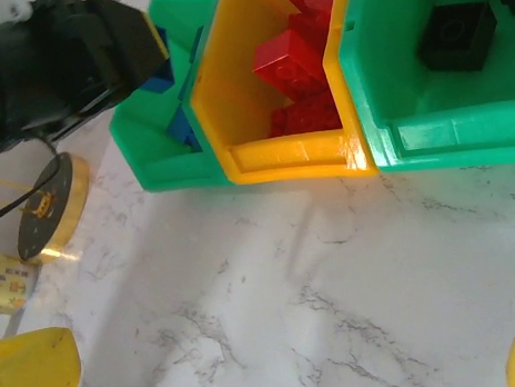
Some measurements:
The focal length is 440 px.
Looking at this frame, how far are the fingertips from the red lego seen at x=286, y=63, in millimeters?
212mm

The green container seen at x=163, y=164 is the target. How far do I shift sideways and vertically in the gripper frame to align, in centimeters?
10.6cm to the left, 6.1cm down

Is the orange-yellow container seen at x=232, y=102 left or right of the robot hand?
left

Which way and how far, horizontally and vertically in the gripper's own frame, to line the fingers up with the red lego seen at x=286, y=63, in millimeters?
5mm to the left, 26mm up

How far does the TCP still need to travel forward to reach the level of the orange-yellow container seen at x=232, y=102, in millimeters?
234mm

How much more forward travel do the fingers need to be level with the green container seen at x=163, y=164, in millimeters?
258mm

